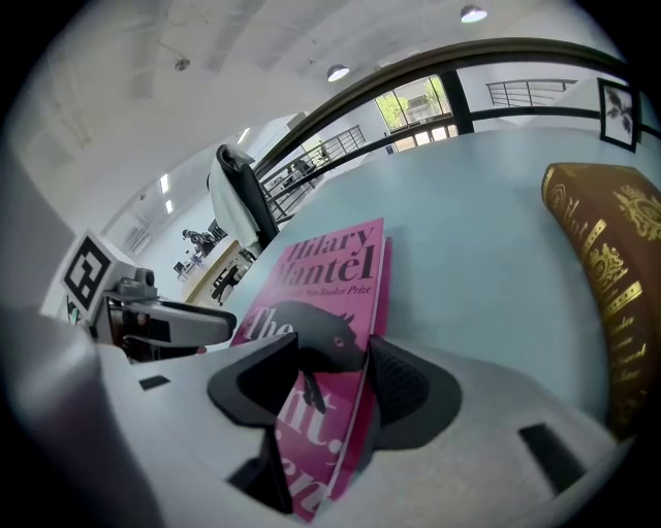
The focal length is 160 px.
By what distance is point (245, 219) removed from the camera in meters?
0.637

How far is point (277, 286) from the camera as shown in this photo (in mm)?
155

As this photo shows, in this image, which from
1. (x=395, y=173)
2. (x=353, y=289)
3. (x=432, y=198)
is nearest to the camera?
(x=353, y=289)

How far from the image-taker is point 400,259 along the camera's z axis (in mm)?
157

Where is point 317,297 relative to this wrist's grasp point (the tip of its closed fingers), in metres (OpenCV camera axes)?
(-0.006, -0.021, 0.018)

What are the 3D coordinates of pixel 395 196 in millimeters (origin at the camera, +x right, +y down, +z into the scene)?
(106, -107, 247)

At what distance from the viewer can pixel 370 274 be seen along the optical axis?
11.5 cm

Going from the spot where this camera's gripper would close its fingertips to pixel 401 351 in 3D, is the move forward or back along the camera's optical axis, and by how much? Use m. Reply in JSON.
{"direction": "back", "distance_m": 0.041}

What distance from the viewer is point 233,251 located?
88.8 cm

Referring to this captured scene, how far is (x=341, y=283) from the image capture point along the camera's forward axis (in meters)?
0.122

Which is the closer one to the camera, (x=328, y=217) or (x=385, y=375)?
(x=385, y=375)

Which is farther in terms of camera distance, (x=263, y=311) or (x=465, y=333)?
(x=263, y=311)

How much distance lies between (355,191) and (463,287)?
31.7cm

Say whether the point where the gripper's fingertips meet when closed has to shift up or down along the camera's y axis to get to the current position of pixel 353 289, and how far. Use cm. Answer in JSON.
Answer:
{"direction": "up", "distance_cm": 3.0}

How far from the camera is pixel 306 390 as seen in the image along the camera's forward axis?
8.6cm

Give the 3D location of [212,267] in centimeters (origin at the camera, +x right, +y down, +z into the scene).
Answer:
(-72.0, 5.3, 79.1)

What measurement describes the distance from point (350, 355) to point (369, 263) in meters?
0.068

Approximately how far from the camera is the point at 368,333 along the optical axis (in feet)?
0.305

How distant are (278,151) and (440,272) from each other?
88.2 cm

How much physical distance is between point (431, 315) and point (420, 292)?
0.022m

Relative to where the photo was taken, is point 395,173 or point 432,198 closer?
point 432,198

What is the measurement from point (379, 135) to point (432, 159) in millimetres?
7250

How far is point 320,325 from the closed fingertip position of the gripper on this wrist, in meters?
0.005

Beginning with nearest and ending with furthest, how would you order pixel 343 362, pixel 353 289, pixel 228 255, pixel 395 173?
pixel 343 362 < pixel 353 289 < pixel 395 173 < pixel 228 255

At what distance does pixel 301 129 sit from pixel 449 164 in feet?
2.070

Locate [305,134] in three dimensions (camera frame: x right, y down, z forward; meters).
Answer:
(-0.125, -0.554, 0.581)

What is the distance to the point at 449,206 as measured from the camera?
6.47 inches
